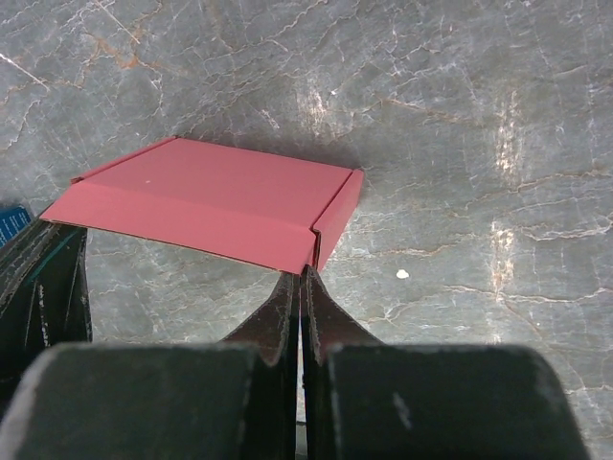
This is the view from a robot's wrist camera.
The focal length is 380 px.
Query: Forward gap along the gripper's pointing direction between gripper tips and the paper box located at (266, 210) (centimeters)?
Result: 3.0 centimeters
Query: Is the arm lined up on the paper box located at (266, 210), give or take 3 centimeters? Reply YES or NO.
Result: YES
